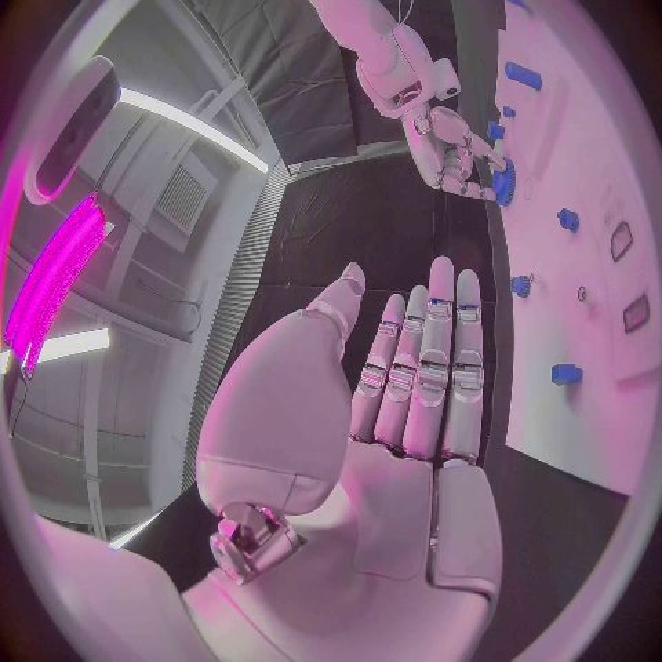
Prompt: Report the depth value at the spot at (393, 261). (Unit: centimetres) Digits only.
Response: 74.1

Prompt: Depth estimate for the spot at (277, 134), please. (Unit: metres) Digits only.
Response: 0.959

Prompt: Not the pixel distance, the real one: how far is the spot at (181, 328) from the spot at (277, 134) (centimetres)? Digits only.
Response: 170.7

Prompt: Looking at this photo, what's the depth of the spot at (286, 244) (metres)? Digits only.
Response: 1.104

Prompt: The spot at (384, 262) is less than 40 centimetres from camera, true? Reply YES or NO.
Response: NO.

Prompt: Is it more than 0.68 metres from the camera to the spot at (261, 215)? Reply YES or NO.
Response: YES.

